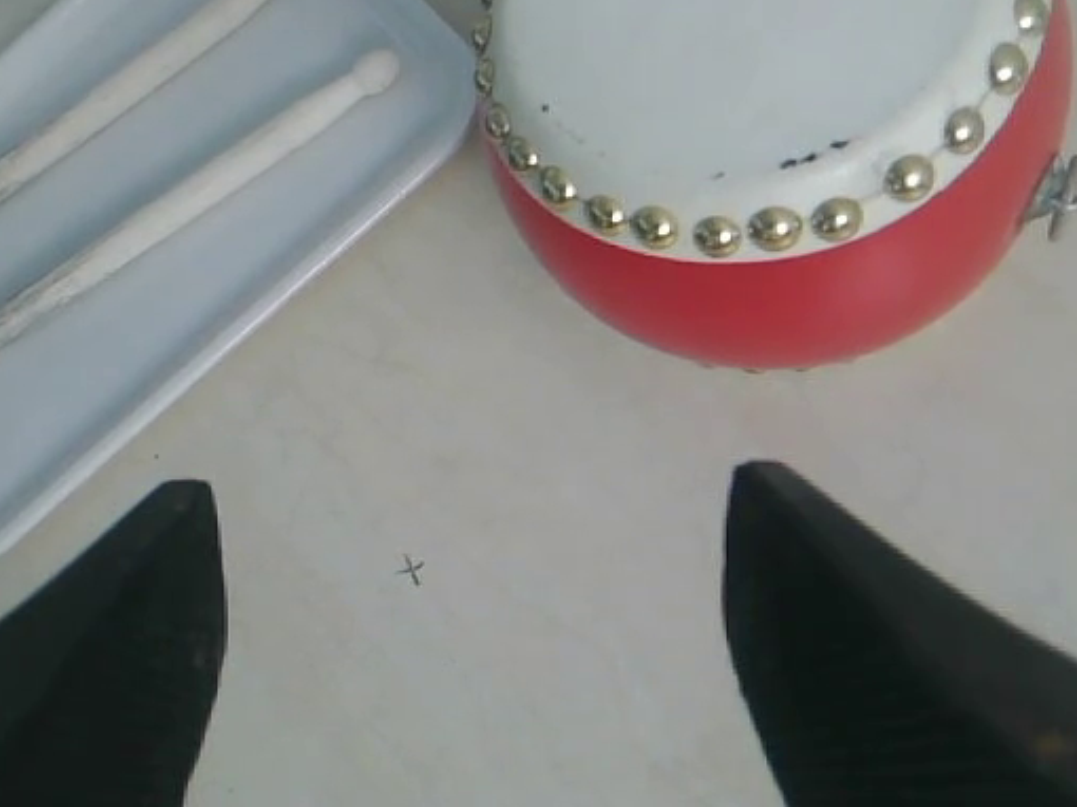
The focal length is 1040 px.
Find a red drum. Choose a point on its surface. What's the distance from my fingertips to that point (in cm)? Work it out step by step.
Where the fingertips would meet: pixel (467, 550), depth ≈ 12.0 cm
Red drum: pixel (776, 79), depth ≈ 20.9 cm
Forward = object depth - fingertip depth = 20.9 - 12.0 = 8.9 cm
Right of the fingertips ≈ 6.3 cm
Down from the fingertips ≈ -6.9 cm
Straight-line distance = √(forward² + right² + down²) = √(8.9² + 6.3² + (-6.9)²) = 12.9 cm
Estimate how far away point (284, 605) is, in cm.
32.1
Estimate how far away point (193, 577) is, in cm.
10.8
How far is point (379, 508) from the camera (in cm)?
32.1
